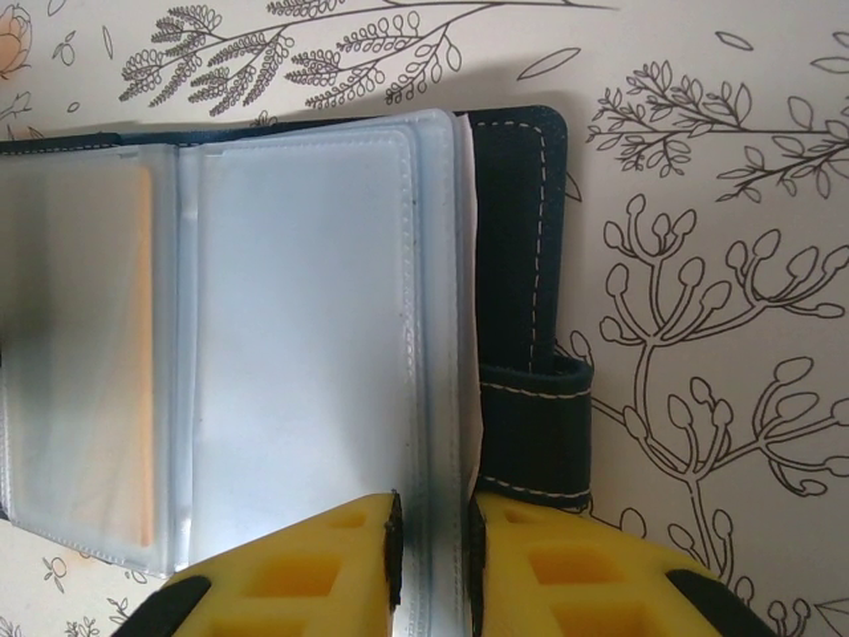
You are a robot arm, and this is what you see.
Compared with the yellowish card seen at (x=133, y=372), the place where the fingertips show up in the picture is lower.
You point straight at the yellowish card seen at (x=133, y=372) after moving 3 inches left and 0 inches up.
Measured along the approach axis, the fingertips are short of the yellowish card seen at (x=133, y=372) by 1 inch.
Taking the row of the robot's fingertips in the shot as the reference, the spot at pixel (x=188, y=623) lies below it.
